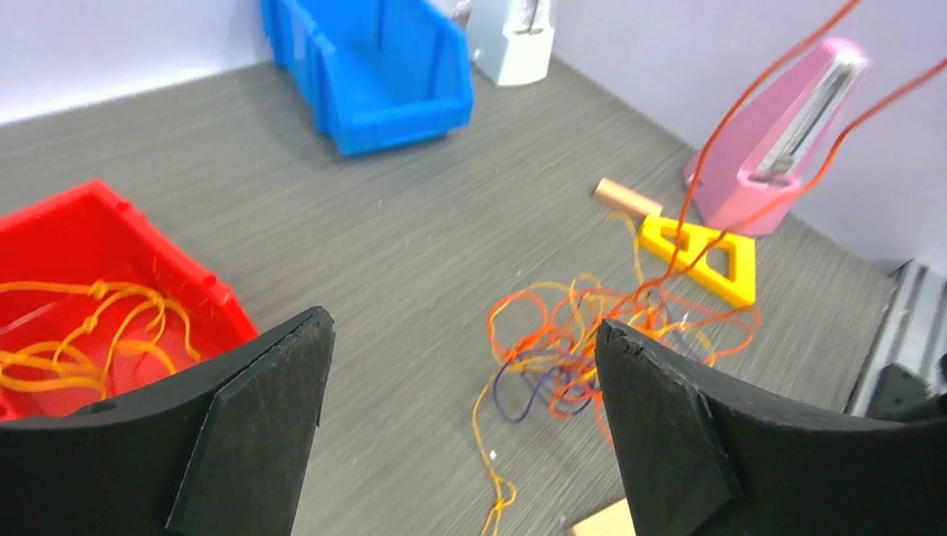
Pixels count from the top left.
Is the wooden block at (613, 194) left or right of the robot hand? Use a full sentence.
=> To reach the wooden block at (613, 194), the hand has to go right.
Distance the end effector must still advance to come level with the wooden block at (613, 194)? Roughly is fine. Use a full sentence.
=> The approach depth from the fingertips to the wooden block at (613, 194) is about 329 mm.
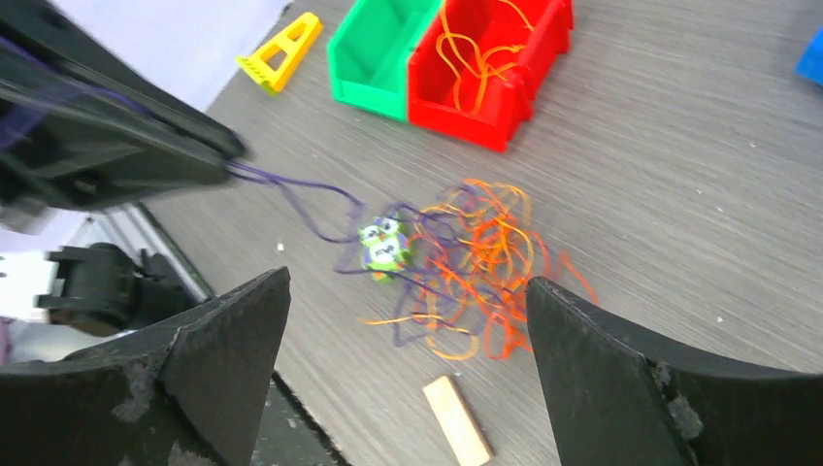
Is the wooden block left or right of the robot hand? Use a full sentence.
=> To reach the wooden block, the hand has to go right.
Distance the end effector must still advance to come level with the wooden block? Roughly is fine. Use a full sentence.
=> The approach depth from the fingertips to the wooden block is about 13 mm.
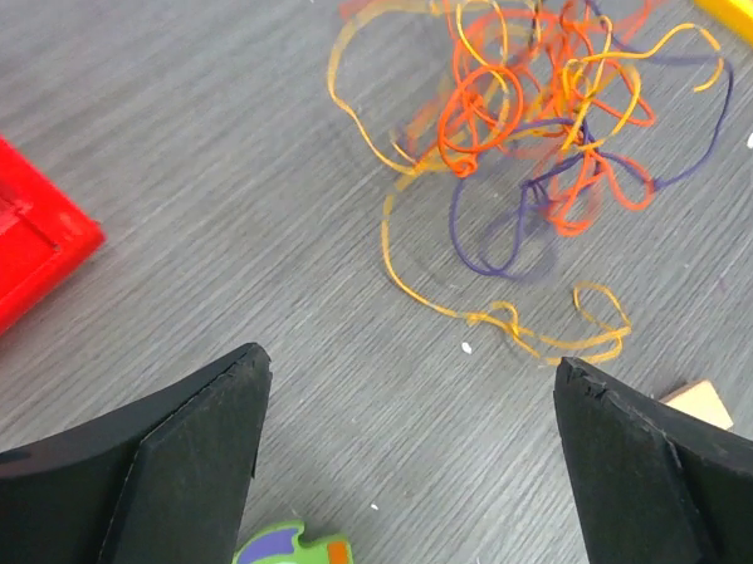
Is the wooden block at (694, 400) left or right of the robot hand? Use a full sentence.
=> To reach the wooden block at (694, 400), the hand has to go right.
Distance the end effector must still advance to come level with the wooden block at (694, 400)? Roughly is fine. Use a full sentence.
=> The approach depth from the fingertips to the wooden block at (694, 400) is about 46 mm.
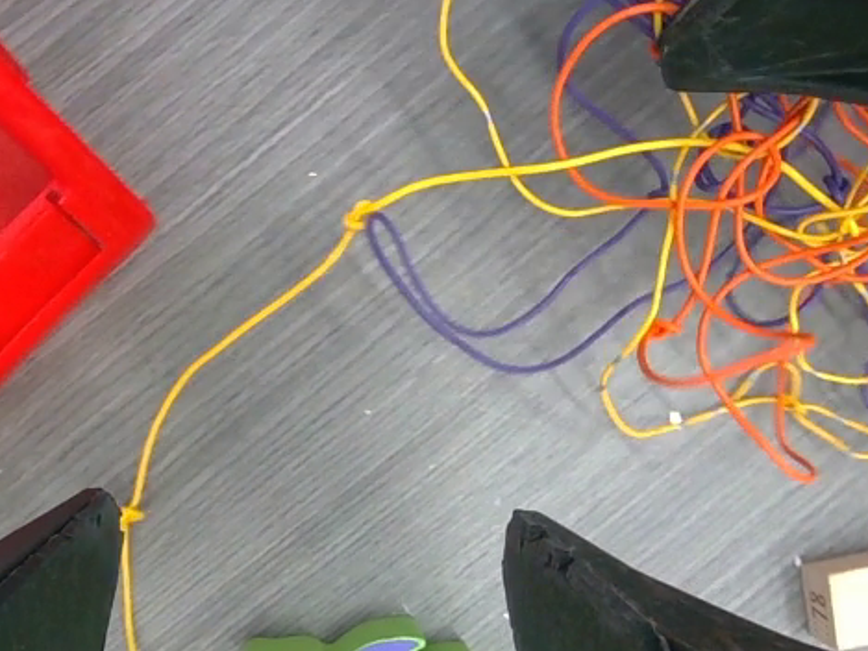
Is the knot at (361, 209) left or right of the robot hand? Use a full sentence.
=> To reach the knot at (361, 209), the hand has to go right.
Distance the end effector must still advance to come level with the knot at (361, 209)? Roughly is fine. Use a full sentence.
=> The approach depth from the fingertips to the knot at (361, 209) is about 120 mm.
